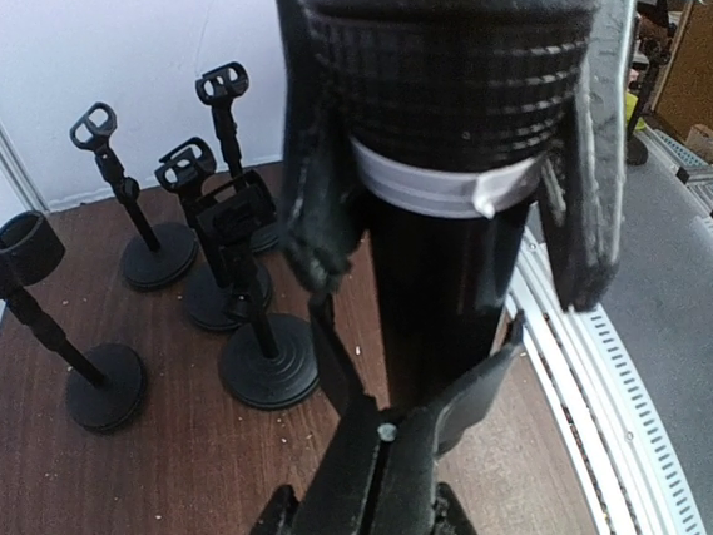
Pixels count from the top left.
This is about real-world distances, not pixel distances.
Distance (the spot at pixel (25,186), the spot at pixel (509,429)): 34 in
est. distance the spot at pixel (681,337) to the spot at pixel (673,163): 18 in
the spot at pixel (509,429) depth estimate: 15 in
